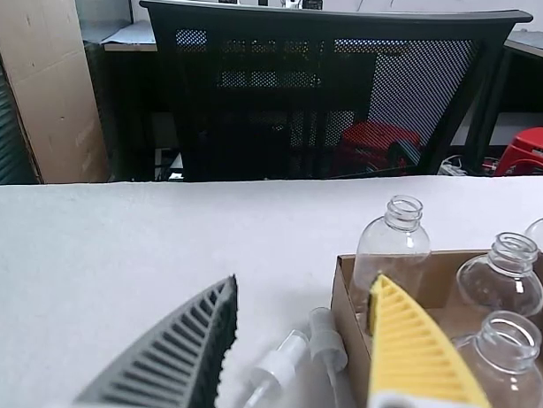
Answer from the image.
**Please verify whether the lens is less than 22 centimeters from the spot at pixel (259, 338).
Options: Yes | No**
No

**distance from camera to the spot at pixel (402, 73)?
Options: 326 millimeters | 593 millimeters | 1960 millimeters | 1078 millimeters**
593 millimeters

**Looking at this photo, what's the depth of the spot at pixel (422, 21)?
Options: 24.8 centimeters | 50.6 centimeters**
50.6 centimeters

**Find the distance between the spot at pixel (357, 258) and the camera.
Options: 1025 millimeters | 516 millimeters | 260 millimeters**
260 millimeters

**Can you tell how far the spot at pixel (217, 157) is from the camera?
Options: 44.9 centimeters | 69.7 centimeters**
69.7 centimeters

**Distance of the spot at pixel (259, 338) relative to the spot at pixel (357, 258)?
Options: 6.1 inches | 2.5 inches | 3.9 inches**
3.9 inches

